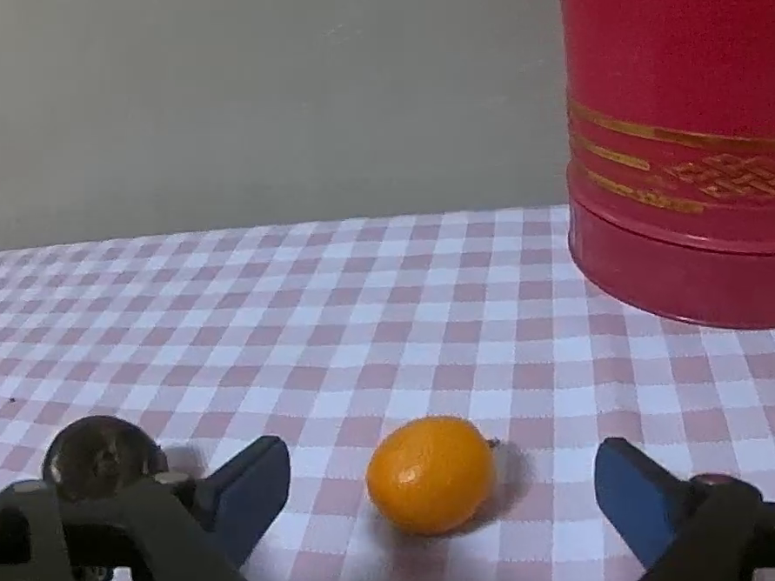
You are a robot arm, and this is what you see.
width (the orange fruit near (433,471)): 34 millimetres
